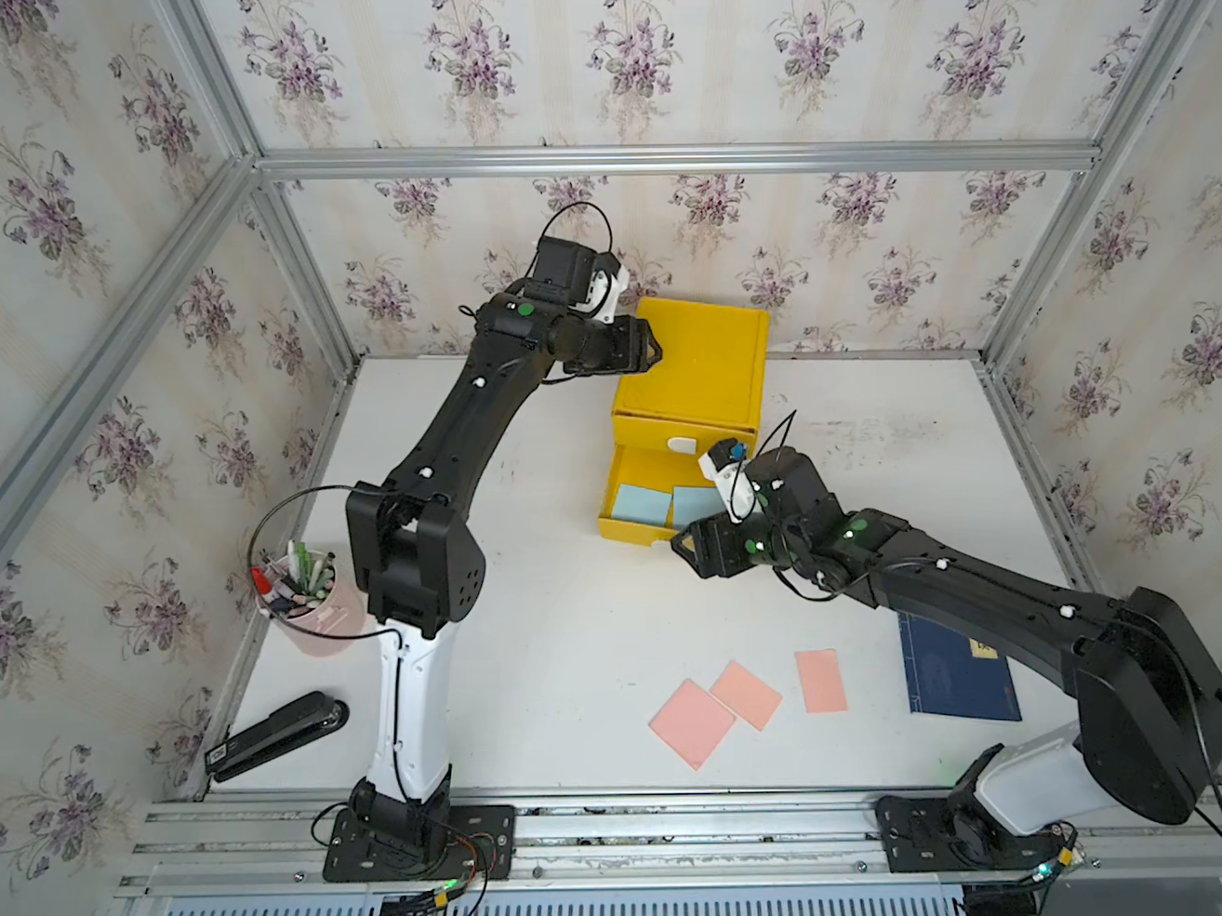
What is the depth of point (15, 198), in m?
0.621
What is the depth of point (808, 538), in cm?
65.6
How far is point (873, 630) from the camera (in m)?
0.906
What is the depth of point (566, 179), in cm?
102.4
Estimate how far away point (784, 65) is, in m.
0.904
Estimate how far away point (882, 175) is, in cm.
102.8
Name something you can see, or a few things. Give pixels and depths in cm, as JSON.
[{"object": "pink sticky pad", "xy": [740, 690], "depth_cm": 86.6}, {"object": "pink sticky pad", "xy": [820, 676], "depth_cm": 87.7}, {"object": "pink sticky pad large", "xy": [692, 721], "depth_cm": 83.8}, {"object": "dark blue book", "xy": [946, 677], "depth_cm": 86.0}, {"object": "pink pen holder cup", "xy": [276, 582], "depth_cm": 83.5}]
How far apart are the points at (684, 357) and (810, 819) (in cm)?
57.6
